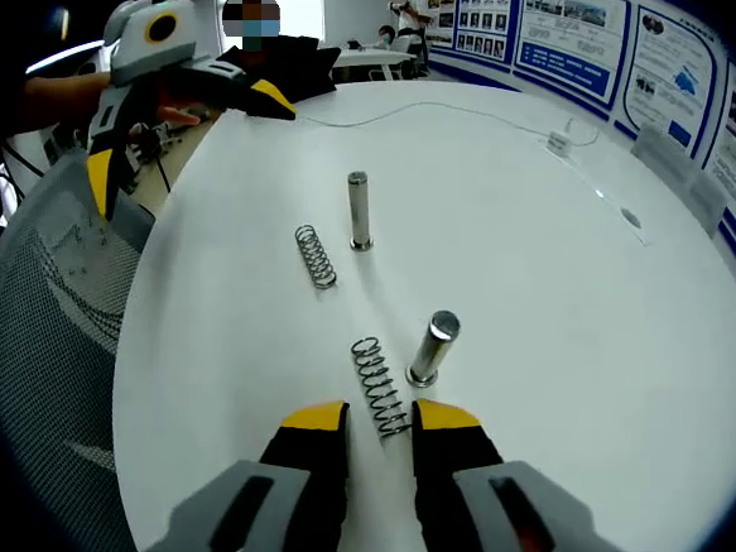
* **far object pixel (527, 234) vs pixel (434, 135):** pixel (434, 135)
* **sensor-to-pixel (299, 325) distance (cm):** 15.4
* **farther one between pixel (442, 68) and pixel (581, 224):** pixel (442, 68)
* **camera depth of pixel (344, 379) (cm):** 13.3
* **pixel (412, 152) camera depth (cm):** 29.0
